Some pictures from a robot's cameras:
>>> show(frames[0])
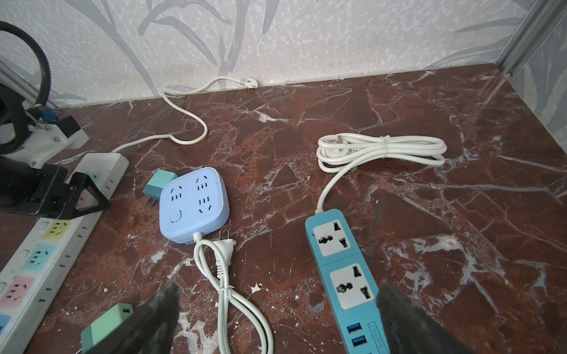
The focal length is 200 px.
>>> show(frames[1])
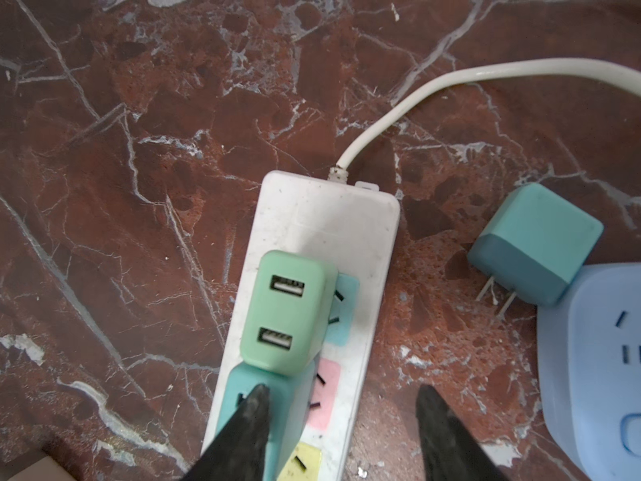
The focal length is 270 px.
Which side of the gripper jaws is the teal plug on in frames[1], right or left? Right.
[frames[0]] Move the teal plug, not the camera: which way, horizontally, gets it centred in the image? Right.
